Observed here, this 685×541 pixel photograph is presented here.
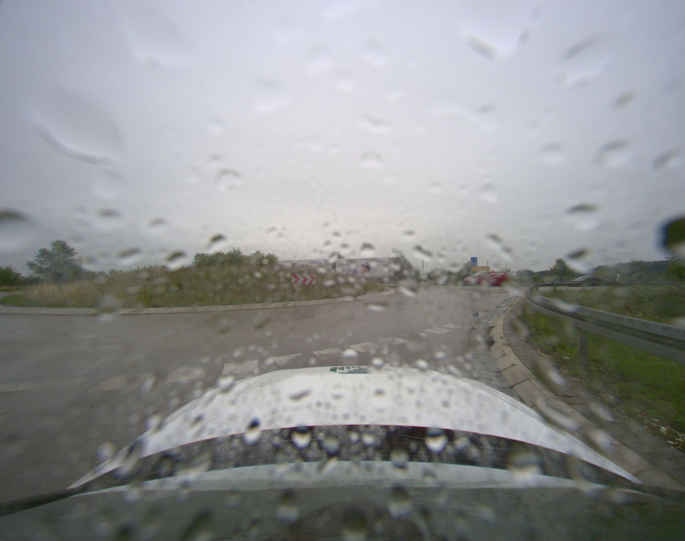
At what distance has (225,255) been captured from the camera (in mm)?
20146

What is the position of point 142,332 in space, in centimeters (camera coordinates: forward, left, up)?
(654, 524, -159)

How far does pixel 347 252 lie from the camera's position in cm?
1429

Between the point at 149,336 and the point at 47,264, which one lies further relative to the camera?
the point at 47,264

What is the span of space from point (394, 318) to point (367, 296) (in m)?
6.57

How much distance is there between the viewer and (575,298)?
12.2 m

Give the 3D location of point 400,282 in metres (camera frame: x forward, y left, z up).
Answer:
(37.05, -7.72, -1.93)

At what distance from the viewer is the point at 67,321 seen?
8157mm

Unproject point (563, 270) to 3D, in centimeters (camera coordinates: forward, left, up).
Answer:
(4082, -3439, -24)

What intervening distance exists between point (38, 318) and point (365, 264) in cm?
2778

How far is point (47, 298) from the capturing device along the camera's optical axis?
36.3ft

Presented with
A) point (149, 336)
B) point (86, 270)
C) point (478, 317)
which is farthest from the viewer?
point (86, 270)

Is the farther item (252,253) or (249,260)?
(252,253)

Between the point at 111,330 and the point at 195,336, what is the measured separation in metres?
2.80

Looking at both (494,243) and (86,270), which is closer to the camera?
(494,243)

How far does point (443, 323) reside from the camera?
7190 millimetres

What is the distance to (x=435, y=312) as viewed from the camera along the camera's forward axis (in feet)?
29.7

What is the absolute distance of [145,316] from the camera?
912 cm

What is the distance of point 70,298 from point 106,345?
854 cm

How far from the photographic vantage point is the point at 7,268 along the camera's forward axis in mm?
33711

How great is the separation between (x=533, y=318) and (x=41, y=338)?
1157 cm

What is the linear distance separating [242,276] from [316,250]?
205 inches

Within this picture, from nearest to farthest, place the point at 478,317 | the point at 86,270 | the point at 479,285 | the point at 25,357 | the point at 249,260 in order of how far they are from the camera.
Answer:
the point at 25,357, the point at 478,317, the point at 249,260, the point at 479,285, the point at 86,270
